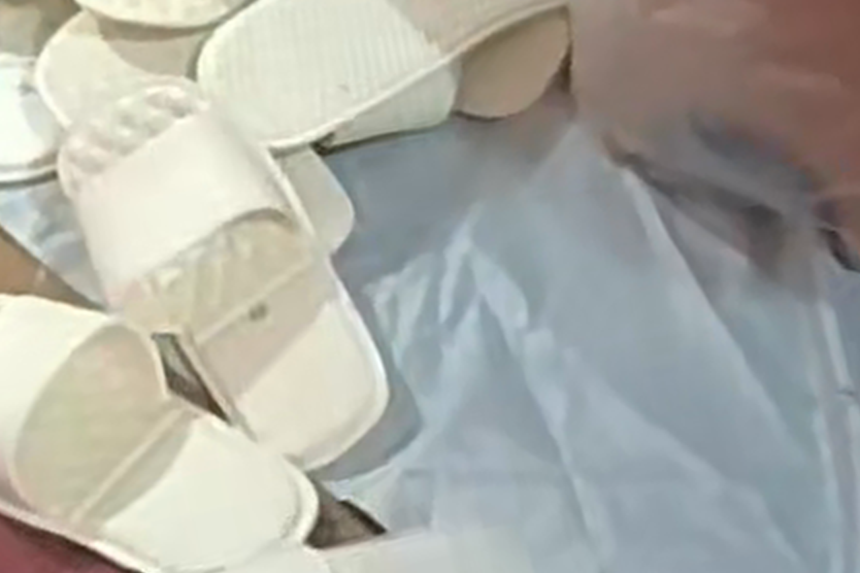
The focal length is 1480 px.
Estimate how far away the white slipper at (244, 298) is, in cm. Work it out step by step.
Opposite edges: (114, 101), (333, 463)
Real size across the view ≈ 21.5 cm
Size in the image = sqrt((333 - 114)^2 + (463 - 101)^2) = 423 px
Depth = focal length * real size / size in the image = 1480 * 21.5 / 423 = 75.2 cm
